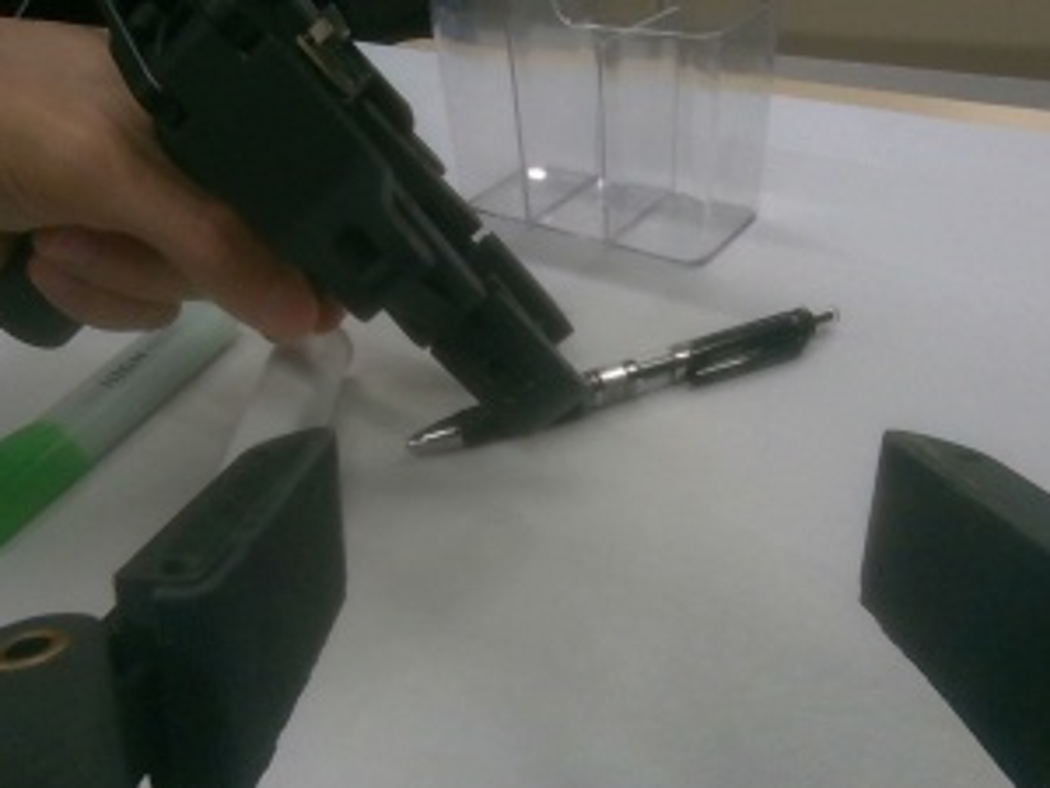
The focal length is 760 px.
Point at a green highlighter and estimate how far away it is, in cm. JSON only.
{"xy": [43, 457], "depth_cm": 22.5}
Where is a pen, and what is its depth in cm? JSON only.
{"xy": [761, 341], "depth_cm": 24.9}
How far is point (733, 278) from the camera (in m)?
0.295
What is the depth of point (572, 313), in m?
0.285
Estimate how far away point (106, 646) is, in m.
0.062
